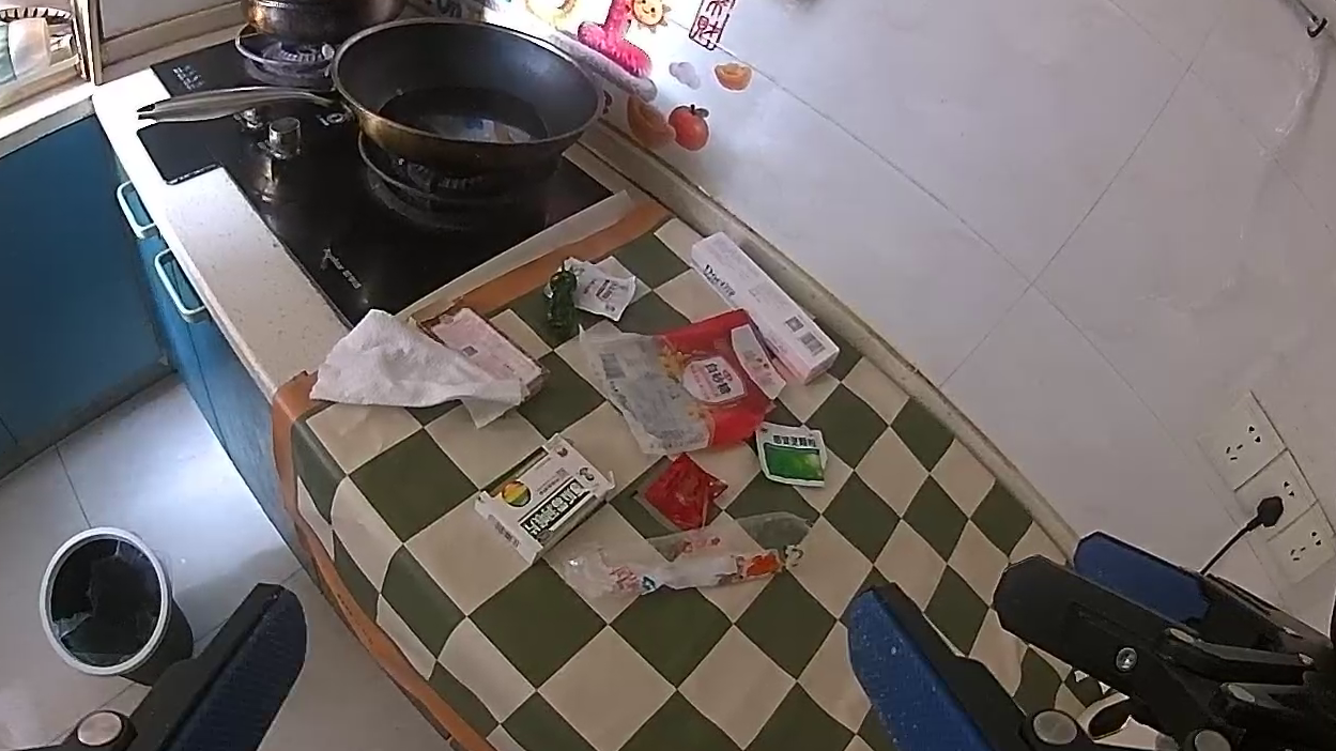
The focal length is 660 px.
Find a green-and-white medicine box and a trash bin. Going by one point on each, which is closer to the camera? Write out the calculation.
Green-and-white medicine box: at (544, 497), depth ≈ 51.4 cm
Trash bin: at (104, 616), depth ≈ 88.2 cm
Depths: 51.4 < 88.2
Closer: green-and-white medicine box
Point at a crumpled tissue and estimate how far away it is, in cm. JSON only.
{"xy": [409, 367], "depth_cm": 55.2}
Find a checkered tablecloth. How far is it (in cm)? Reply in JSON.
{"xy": [656, 663], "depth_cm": 47.3}
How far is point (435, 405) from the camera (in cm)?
56.5
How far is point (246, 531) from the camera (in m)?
1.206
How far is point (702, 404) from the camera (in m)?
0.638
